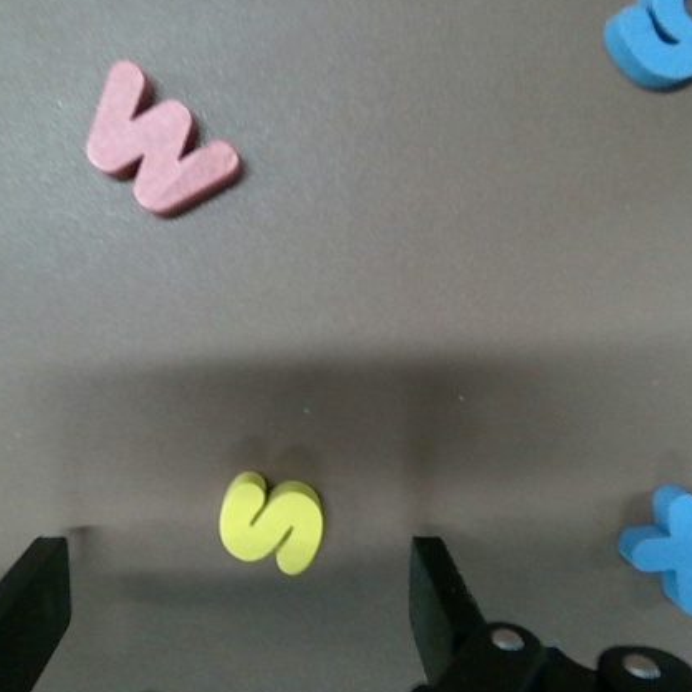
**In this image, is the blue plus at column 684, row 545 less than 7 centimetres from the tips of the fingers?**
no

